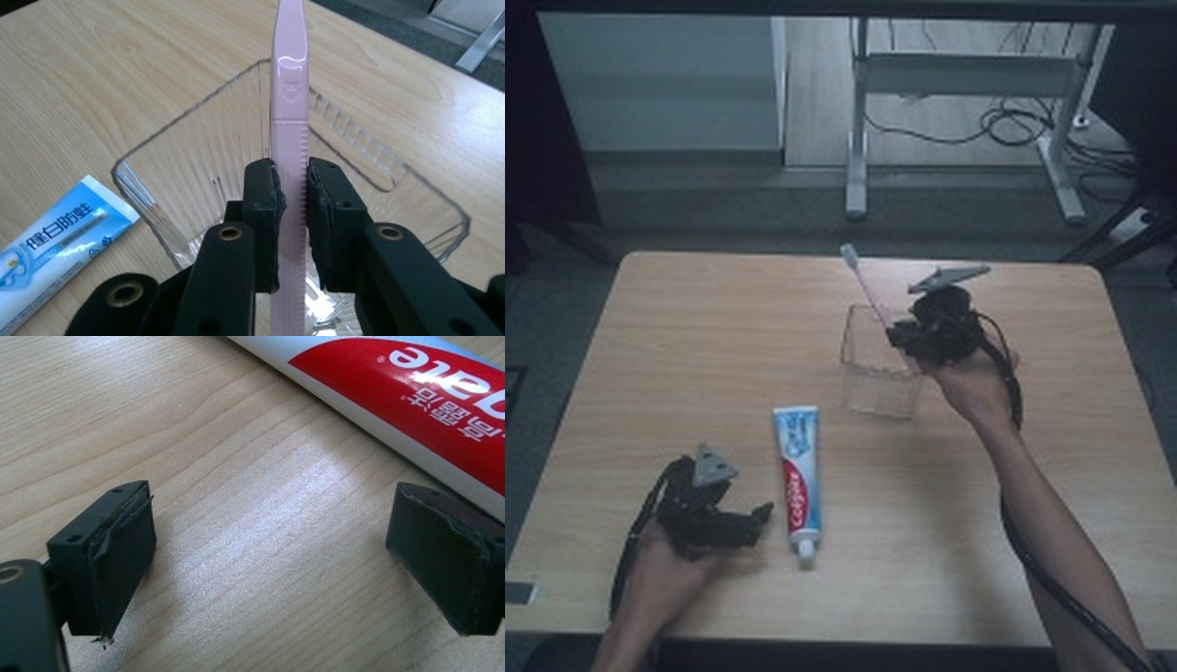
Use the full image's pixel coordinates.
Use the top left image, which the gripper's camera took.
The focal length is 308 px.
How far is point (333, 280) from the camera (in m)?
0.079
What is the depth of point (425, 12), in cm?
139.0
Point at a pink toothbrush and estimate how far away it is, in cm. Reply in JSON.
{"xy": [289, 88], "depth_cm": 9.1}
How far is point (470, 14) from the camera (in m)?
1.338
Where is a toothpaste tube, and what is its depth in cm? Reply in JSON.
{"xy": [50, 247], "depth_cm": 19.6}
